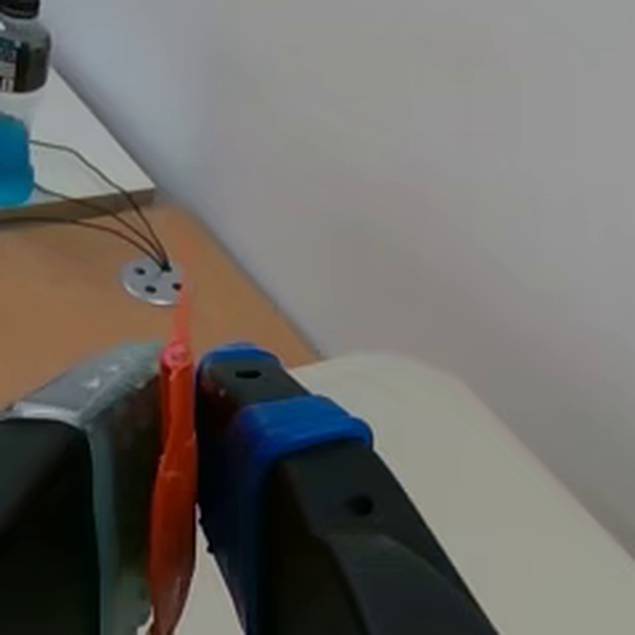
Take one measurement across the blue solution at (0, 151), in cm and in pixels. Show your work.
Physical span ≈ 9.3 cm
Endpoints: (0, 115), (0, 205)
Apparent span = 205 - 115 = 90 px
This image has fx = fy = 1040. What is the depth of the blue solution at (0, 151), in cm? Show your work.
Distance from the camera = focal length · physical span / apparent span = 1040 · 9.3 / 90 = 107.5 cm
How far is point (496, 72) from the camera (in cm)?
78.7
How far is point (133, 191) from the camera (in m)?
1.165
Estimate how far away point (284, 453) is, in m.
0.101
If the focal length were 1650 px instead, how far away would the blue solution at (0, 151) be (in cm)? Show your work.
Distance from the camera = focal length · physical span / apparent span = 1650 · 9.3 / 90 = 170.5 cm
